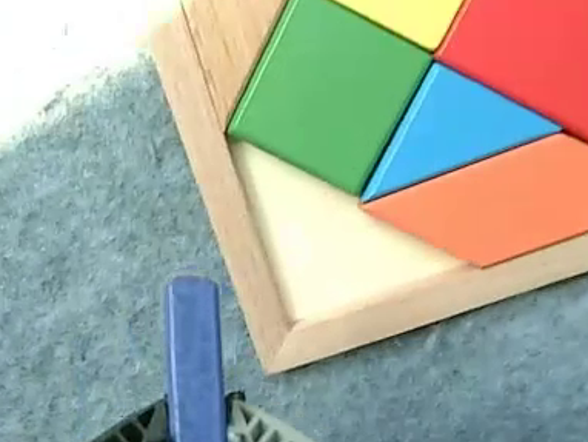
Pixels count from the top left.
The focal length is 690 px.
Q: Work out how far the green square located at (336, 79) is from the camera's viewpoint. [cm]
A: 16.1 cm
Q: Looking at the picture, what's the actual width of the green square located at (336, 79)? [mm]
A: 35 mm
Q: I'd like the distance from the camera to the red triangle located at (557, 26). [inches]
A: 6.1 in
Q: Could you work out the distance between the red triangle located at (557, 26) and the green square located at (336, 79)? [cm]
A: 4.9 cm
